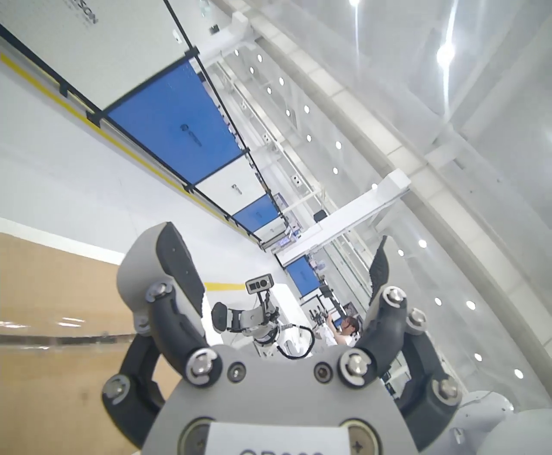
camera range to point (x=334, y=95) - 5.25 m
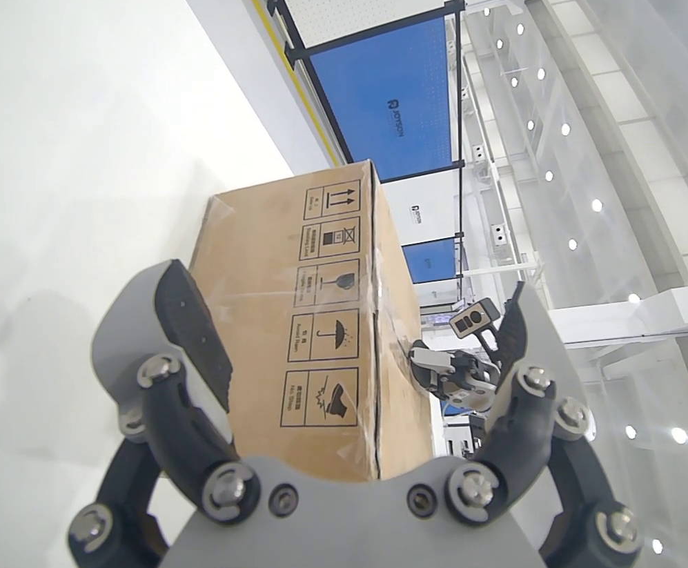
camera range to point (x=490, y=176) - 6.46 m
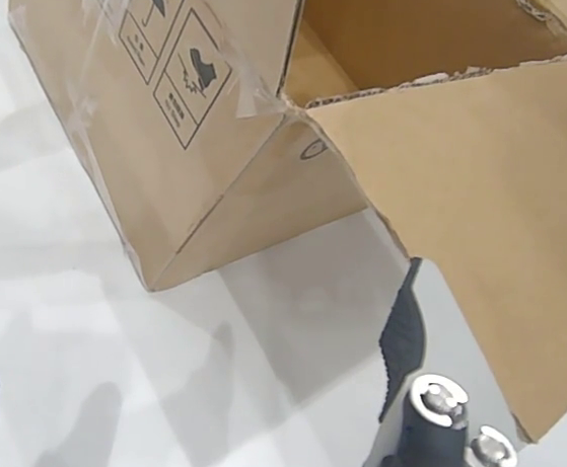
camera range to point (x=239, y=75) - 0.18 m
